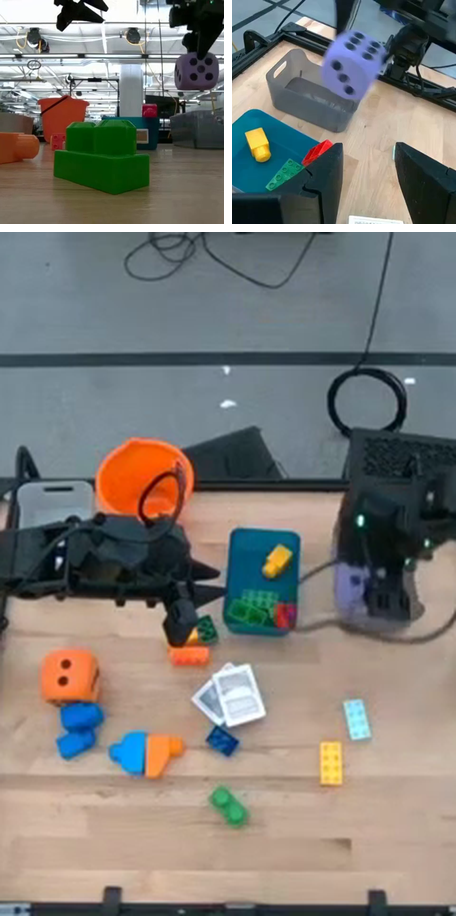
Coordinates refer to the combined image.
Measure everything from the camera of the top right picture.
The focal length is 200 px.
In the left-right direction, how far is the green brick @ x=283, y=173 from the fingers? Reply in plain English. I need to move sideways to line up with the green brick @ x=283, y=173, and the move is 0.123m to the left.
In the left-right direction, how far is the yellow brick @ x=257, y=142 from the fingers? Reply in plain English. I need to move sideways to line up with the yellow brick @ x=257, y=142, and the move is 0.172m to the left.
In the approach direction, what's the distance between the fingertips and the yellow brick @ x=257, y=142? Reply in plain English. The along-axis distance from the fingertips to the yellow brick @ x=257, y=142 works out to 0.220m.
